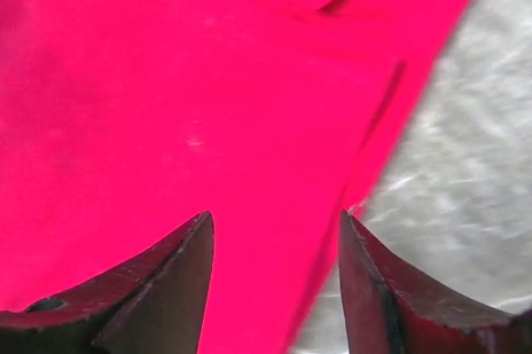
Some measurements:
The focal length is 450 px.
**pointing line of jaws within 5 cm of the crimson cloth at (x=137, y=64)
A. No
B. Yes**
A

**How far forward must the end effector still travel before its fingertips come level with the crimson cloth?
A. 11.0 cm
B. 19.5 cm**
A

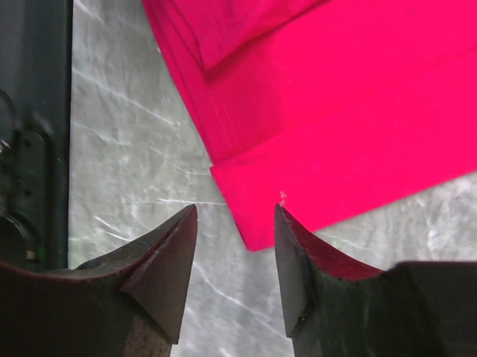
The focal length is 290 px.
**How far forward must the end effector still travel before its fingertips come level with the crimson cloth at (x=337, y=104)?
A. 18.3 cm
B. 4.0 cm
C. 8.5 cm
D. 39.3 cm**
C

